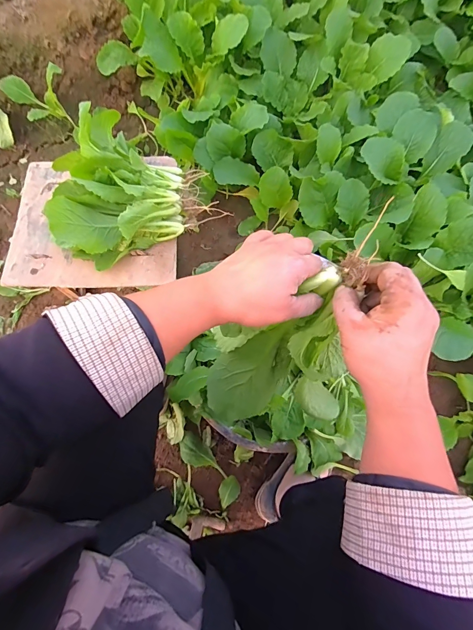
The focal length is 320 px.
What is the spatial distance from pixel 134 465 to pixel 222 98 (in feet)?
2.829

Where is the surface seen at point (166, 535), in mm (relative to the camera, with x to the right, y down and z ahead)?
(-78, 241, 348)

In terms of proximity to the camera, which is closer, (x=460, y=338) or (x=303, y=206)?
(x=460, y=338)

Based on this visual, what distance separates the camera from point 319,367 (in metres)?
0.383

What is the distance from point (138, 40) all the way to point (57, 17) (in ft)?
0.890

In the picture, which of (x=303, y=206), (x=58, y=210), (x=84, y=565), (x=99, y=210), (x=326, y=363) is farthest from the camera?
(x=303, y=206)

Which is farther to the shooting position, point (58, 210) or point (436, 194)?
point (436, 194)

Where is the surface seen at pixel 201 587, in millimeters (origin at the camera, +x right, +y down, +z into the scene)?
(-33, 248, 293)

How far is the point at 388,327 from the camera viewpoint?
25.1 centimetres

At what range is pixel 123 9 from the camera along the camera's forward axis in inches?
34.33

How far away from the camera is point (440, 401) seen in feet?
2.499

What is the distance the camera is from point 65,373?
0.770ft

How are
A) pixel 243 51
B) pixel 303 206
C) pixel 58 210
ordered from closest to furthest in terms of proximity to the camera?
pixel 58 210, pixel 303 206, pixel 243 51

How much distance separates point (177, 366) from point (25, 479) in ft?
1.179

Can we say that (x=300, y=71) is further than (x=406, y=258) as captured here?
Yes

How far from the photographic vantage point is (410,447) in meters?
0.247

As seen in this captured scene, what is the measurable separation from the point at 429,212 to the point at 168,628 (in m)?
0.768

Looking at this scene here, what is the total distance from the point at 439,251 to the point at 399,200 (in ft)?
0.524

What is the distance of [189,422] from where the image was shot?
693mm

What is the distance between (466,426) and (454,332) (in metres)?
0.228

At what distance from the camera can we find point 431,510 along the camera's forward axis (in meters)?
0.230

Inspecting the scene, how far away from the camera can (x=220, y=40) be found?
0.782m

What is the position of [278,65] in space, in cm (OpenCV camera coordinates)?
(11.0, -67.5, 86.0)
